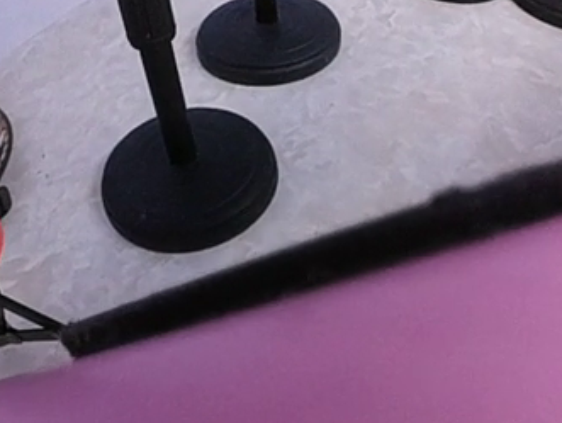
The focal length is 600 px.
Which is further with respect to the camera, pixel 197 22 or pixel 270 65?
pixel 197 22

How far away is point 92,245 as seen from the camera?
0.346m

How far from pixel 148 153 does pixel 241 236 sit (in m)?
0.082

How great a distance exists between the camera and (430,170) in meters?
0.366

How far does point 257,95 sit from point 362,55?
91mm

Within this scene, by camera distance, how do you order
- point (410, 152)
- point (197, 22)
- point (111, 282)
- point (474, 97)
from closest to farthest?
point (111, 282)
point (410, 152)
point (474, 97)
point (197, 22)

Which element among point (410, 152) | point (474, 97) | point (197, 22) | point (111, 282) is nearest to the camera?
point (111, 282)

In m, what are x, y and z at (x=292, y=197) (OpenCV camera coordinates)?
(0.007, -0.008, 0.359)

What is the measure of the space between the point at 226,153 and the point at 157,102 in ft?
0.204

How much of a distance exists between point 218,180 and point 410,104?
149mm

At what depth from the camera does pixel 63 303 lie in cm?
32.1

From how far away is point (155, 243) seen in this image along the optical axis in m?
0.337

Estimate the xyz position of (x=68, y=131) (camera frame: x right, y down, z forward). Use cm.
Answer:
(-15.3, -5.9, 41.4)

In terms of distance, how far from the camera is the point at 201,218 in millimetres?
337

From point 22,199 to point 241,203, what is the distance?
0.500 feet

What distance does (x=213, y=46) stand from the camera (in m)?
0.440

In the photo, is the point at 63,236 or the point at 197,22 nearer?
the point at 63,236

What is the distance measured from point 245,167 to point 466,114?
0.159m

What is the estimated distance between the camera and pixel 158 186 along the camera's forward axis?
350mm

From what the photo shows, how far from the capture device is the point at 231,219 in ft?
1.112

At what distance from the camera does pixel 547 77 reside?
1.385 ft

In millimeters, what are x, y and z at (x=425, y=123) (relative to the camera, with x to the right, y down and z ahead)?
(96, -60, 394)

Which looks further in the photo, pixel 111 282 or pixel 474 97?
pixel 474 97
